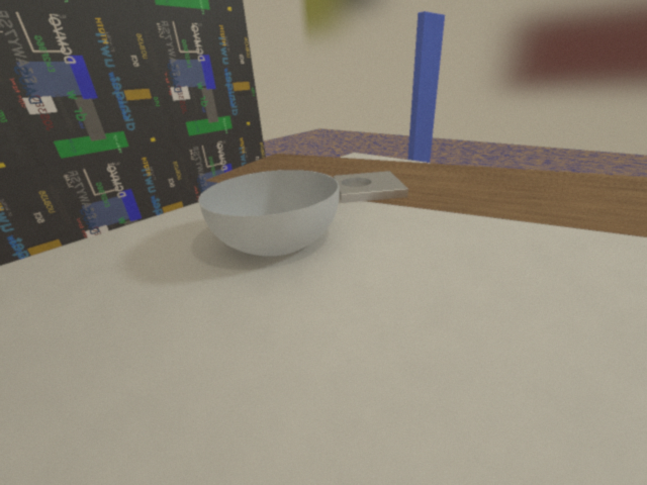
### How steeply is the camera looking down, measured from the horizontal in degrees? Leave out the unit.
28

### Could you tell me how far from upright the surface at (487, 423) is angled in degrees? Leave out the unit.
90

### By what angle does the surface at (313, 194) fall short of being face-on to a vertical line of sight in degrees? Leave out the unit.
70

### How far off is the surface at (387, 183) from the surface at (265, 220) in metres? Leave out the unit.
0.24

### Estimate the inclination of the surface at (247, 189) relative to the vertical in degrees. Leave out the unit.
9

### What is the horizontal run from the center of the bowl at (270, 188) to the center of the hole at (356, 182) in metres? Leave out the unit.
0.17

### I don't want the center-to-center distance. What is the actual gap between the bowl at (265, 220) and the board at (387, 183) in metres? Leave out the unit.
0.06

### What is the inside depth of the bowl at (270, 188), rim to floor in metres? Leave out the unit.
0.05

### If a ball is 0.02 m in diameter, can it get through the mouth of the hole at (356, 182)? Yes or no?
yes

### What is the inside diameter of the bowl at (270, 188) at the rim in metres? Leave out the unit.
0.13

